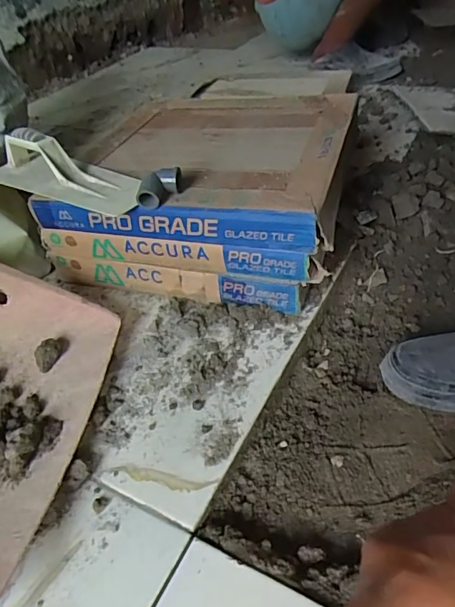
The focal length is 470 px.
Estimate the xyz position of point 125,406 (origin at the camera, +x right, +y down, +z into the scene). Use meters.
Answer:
(-0.121, 0.123, 0.558)

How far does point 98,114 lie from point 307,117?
904 millimetres

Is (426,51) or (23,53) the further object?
(23,53)

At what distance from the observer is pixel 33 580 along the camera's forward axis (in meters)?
0.422

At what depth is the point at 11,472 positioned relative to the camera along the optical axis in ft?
1.612

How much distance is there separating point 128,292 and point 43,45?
164.4 cm

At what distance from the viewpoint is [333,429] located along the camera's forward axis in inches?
21.41

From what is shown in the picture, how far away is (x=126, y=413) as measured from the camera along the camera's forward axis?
0.550 meters

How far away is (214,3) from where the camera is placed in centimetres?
238.7

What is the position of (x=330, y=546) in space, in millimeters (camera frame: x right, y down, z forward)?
(98, 229, 443)

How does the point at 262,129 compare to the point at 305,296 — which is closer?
the point at 305,296

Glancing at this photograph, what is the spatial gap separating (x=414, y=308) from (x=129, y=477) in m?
0.450

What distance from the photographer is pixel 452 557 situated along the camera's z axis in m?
0.250

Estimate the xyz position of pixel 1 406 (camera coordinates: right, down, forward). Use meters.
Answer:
(-0.274, 0.125, 0.570)

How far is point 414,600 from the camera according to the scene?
23.5 centimetres

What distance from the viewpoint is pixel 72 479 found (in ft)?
1.564

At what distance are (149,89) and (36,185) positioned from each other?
1.049 meters

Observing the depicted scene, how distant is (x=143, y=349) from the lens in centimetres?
62.7

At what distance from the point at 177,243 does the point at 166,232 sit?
0.021 m

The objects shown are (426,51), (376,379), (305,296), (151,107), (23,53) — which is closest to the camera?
(376,379)

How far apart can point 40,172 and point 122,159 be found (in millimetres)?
125

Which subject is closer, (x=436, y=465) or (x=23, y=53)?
(x=436, y=465)

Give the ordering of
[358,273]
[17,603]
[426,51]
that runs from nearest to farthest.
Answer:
[17,603] → [358,273] → [426,51]
